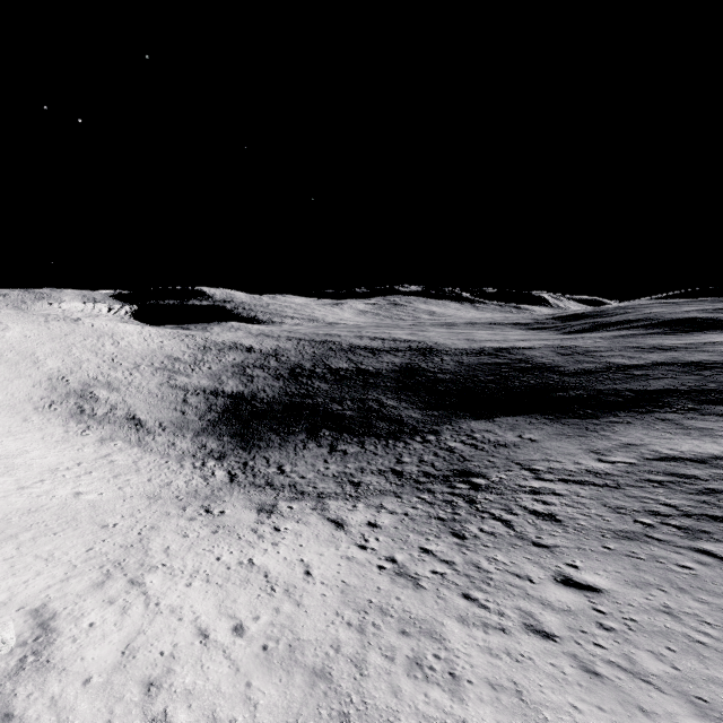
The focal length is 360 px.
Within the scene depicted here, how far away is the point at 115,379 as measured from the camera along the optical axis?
2256 inches

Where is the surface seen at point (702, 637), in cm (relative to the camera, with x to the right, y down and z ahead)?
(891, 722, 945)

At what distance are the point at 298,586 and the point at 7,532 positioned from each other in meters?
16.2

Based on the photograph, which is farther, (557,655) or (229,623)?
(229,623)

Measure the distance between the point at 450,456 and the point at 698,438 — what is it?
17.4m

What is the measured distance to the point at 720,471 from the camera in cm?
2028

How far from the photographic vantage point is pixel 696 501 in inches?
688

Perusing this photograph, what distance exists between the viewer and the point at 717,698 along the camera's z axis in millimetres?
7742

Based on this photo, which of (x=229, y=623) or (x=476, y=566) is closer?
(x=229, y=623)

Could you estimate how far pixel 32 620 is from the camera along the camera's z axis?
36.6ft

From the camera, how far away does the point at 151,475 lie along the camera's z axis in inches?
1305

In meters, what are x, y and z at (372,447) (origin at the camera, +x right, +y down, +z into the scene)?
(1.09, 8.78, 36.72)

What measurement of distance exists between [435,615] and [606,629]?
4.70 meters

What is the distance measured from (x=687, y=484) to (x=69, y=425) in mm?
57551

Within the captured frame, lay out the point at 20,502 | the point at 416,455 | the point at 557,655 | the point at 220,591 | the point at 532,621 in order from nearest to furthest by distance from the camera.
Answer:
1. the point at 557,655
2. the point at 532,621
3. the point at 220,591
4. the point at 20,502
5. the point at 416,455

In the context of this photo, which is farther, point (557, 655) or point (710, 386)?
point (710, 386)

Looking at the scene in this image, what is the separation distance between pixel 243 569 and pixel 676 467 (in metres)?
25.0

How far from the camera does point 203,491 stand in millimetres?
29344

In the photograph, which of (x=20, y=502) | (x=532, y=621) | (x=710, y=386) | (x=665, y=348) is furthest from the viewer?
(x=665, y=348)

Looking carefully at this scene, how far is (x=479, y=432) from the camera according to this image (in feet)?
121

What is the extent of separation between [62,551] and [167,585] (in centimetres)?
716

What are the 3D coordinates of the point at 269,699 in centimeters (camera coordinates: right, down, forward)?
(-211, 774, 827)

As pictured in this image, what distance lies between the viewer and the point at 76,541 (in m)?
18.3
